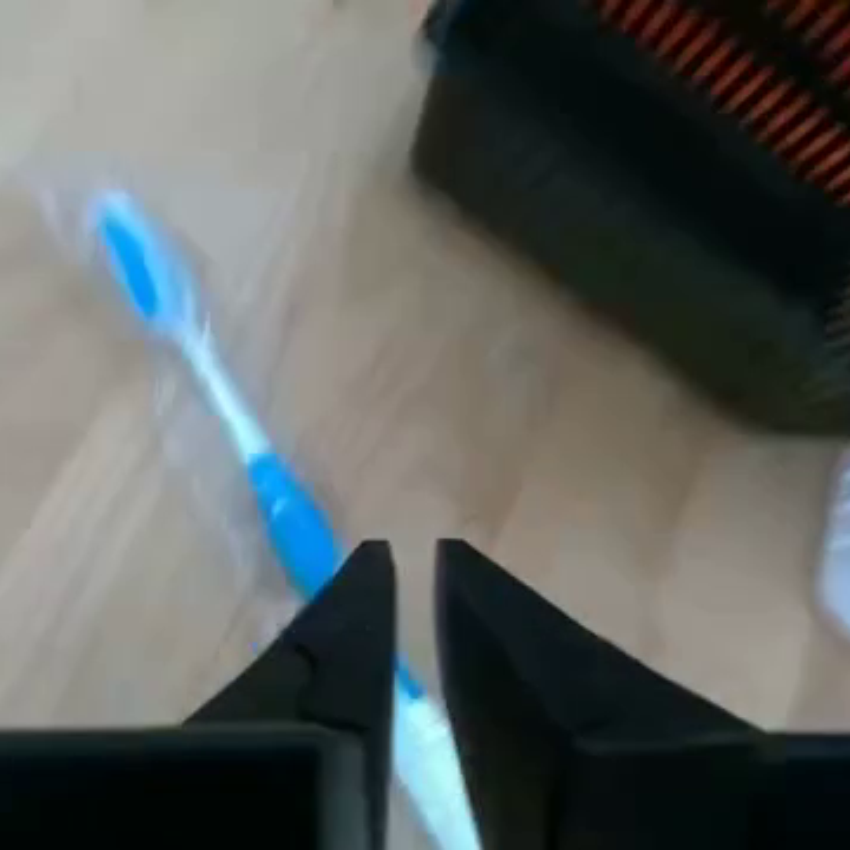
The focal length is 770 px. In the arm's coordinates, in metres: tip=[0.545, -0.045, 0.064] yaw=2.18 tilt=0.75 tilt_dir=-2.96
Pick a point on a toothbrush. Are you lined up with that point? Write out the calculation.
Toothbrush: at (152, 272)
Where the gripper would land if it went straight down: (283, 607)
Error right in the image ≈ -0.033 m
Error up in the image ≈ 0.073 m
Image right, in the arm's axes = (cos(yaw), sin(yaw)) = (cos(2.18), sin(2.18)) = (-0.572, 0.820)
Image up, in the arm's axes = (-sin(yaw), cos(yaw)) = (-0.820, -0.572)
Move = error right × image right + error up × image up = -0.033 × (-0.572, 0.820) + 0.073 × (-0.820, -0.572) = (-0.041, -0.069) m
Target = tip + move = (0.545, -0.045) + (-0.041, -0.069) = (0.504, -0.114) m
Length of the move = √((-0.041)² + (-0.069)²) = 0.080 m
Lined up (within 0.02 m)? 0.080 ≥ 0.02, so no
